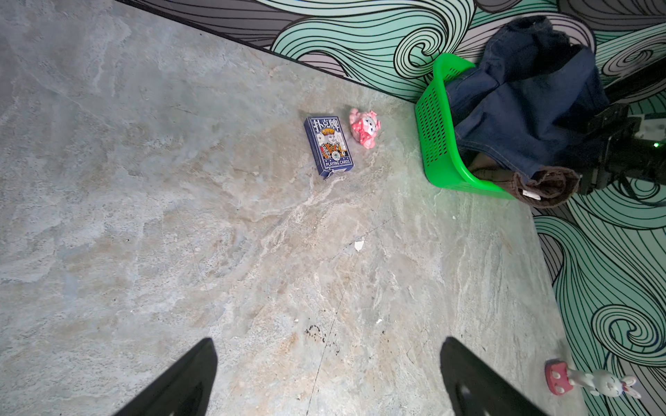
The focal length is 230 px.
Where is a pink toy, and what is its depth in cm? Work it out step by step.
Position in the image: (364, 122)
Endpoints: (350, 126), (378, 131)
Size in the image = sqrt((378 - 350)^2 + (131 - 126)^2) = 28 px
Actual size ≈ 5.1 cm
Depth = focal length * actual size / size in the image = 230 * 5.1 / 28 = 41.9 cm
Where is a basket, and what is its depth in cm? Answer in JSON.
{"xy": [447, 174], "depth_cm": 43.4}
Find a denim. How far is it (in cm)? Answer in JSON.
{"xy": [523, 103], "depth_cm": 45.3}
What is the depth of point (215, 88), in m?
0.344
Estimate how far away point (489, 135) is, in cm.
43.2
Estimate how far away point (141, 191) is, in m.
0.275
